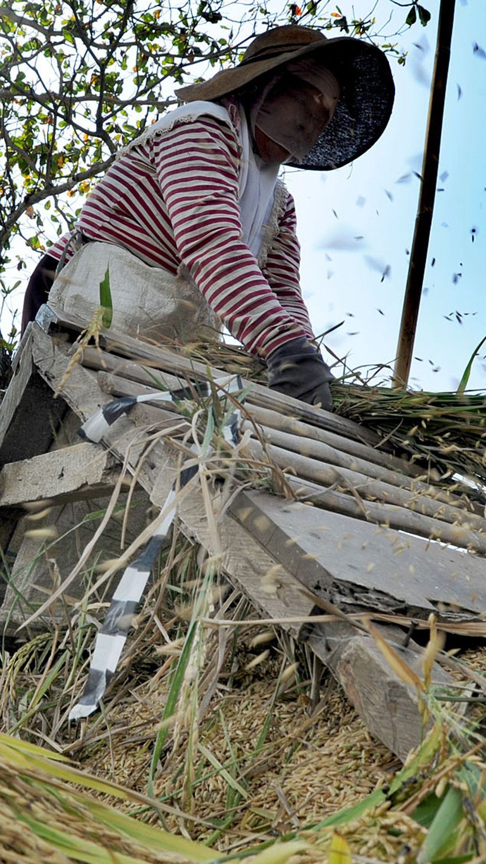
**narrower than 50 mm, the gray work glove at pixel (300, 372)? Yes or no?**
no

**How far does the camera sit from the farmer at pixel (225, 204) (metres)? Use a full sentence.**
Relative to the camera, the farmer at pixel (225, 204) sits at a depth of 2.405 m.

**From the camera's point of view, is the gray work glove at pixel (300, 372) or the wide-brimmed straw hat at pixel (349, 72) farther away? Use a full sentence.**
Checking the wide-brimmed straw hat at pixel (349, 72) against the gray work glove at pixel (300, 372), the farther from the camera turns out to be the wide-brimmed straw hat.

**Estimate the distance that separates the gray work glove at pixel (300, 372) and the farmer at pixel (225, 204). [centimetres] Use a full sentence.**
The straight-line distance between the gray work glove at pixel (300, 372) and the farmer at pixel (225, 204) is 35.0 cm.

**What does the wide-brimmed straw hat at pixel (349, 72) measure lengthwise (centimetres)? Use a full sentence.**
The physical length of the wide-brimmed straw hat at pixel (349, 72) comes to roughly 46.9 cm.

